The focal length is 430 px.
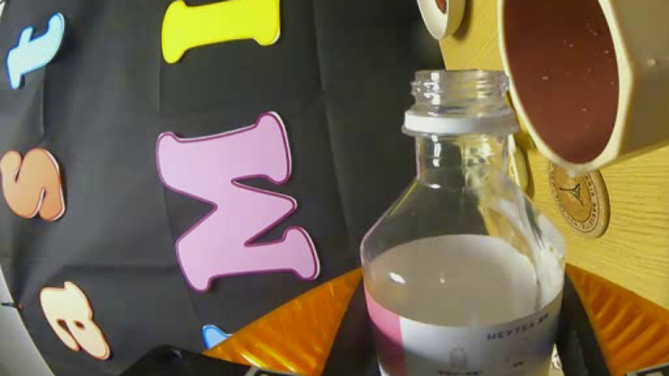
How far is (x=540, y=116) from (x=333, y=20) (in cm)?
77.6

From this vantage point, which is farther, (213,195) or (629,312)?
(213,195)

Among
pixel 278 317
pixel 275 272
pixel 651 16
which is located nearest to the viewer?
pixel 651 16

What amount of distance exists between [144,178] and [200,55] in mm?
323

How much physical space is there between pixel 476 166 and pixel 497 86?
0.082 ft

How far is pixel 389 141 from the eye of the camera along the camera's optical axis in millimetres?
782

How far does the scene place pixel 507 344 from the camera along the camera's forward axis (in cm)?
10.2

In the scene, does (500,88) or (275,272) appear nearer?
(500,88)

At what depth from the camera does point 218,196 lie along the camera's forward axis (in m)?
0.834

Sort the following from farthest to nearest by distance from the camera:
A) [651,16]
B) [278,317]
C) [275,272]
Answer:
[275,272], [278,317], [651,16]

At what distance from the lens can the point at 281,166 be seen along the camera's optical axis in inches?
32.07

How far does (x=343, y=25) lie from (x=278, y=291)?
61.5 centimetres

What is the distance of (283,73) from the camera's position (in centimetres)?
82.7

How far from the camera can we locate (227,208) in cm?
82.9

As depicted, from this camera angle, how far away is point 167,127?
0.867 meters

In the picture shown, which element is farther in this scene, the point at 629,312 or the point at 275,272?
the point at 275,272

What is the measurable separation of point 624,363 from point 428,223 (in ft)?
0.214

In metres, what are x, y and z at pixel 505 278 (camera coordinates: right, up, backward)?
(0.041, -0.028, -0.100)

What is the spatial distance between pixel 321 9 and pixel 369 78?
212 millimetres

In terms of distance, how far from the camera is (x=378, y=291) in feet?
0.378

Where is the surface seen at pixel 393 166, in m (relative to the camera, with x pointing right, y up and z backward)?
(0.107, 0.045, -0.778)

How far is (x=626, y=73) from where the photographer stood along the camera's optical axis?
0.074m

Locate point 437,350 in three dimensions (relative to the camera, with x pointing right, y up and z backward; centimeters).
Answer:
(2.3, -5.1, -10.6)
